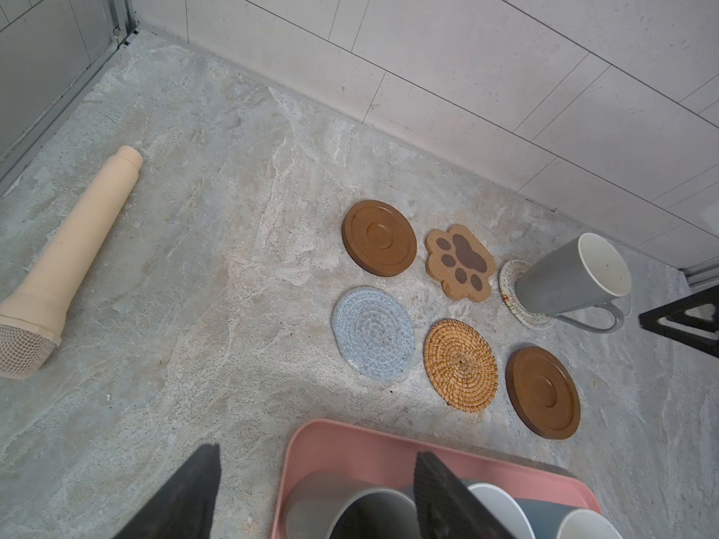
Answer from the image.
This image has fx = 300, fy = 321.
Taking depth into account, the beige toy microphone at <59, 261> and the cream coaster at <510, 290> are 55.3cm apart.
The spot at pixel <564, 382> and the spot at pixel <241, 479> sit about 43.6cm from each other.
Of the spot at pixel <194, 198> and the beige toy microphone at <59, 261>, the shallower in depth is the beige toy microphone at <59, 261>.
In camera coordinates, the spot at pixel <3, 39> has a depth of 29.3cm.
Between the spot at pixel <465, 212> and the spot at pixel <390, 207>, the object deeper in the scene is the spot at pixel <465, 212>.
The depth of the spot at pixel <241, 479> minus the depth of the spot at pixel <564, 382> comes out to -20.6cm.
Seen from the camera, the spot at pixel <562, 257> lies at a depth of 43.0cm.
